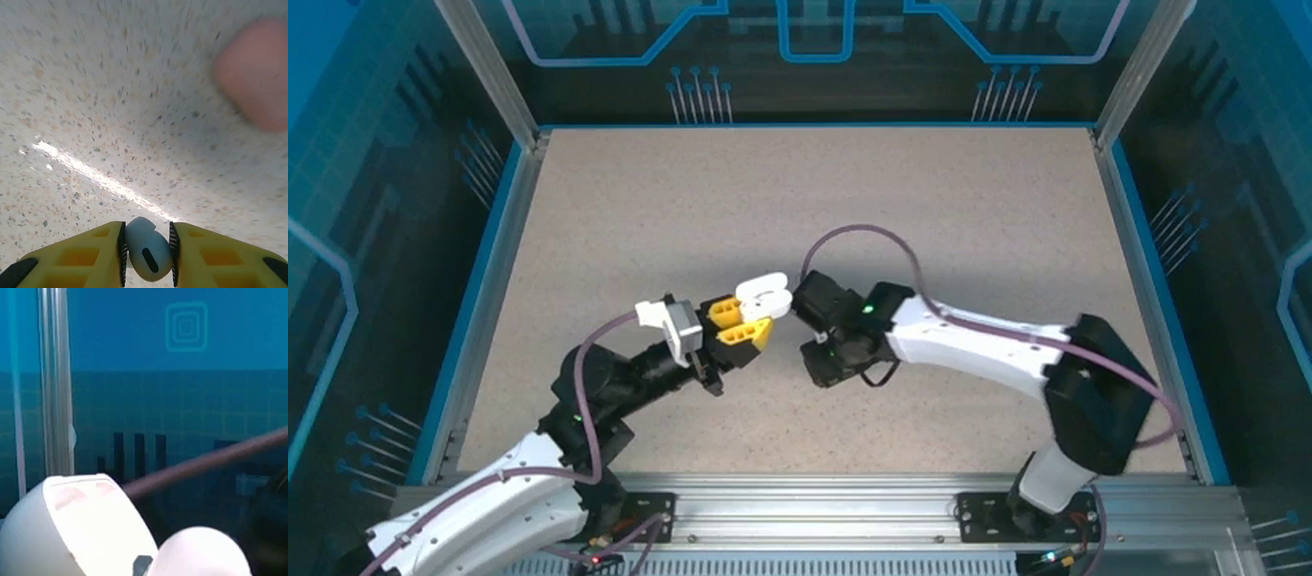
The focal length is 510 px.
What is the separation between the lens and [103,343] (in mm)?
914

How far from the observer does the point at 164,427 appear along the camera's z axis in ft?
2.829

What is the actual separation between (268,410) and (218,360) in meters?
0.114

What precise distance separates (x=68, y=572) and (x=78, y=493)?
0.016 m

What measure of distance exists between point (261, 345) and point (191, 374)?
124 millimetres

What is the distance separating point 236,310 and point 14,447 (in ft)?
1.435

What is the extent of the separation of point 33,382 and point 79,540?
89.2 cm

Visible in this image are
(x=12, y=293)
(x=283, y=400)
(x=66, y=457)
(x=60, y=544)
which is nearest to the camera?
(x=60, y=544)

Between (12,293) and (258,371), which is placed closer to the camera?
(258,371)

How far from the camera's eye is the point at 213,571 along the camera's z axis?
68 mm

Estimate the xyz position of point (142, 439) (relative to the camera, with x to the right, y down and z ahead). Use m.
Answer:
(-0.002, 0.014, 0.887)

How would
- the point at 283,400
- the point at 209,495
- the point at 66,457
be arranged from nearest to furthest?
the point at 283,400
the point at 209,495
the point at 66,457

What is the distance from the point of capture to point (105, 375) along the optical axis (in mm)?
918

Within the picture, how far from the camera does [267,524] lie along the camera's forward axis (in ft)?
0.655

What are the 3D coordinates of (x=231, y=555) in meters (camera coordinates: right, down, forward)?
(0.013, 0.018, 0.071)

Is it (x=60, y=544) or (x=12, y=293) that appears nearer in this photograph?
(x=60, y=544)

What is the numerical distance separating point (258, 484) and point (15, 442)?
0.422m

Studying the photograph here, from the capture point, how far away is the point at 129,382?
89.3 cm

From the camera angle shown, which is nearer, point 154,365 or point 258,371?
point 258,371

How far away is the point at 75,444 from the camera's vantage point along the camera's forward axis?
0.963 meters

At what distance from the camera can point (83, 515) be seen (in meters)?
0.076

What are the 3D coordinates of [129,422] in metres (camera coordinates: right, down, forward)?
(-0.024, -0.015, 0.899)

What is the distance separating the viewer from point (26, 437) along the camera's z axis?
923 millimetres
